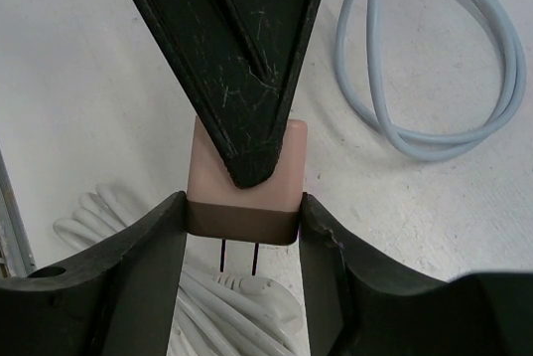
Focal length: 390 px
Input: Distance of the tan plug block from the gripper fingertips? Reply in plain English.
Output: The tan plug block lies roughly 0.7 inches from the fingertips.
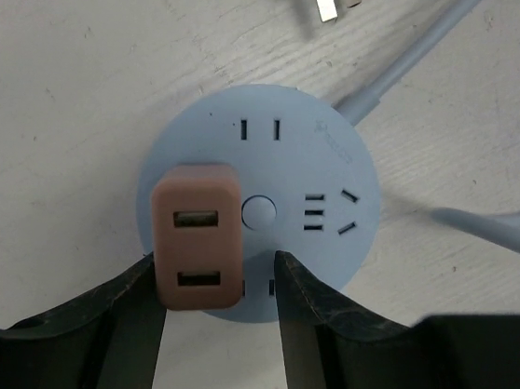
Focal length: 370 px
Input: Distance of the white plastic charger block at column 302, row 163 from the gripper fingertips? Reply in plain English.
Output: The white plastic charger block lies roughly 2.0 inches from the fingertips.
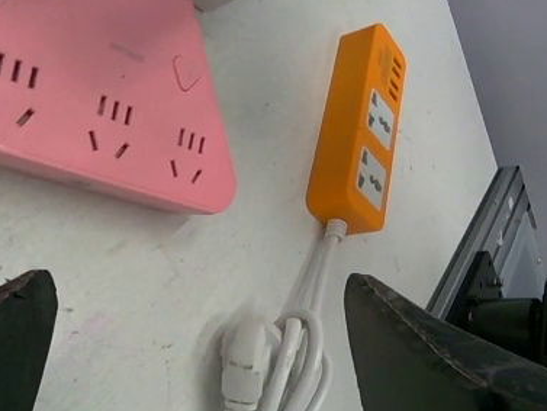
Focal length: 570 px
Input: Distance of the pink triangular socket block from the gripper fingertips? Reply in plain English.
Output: The pink triangular socket block lies roughly 4.0 inches from the fingertips.
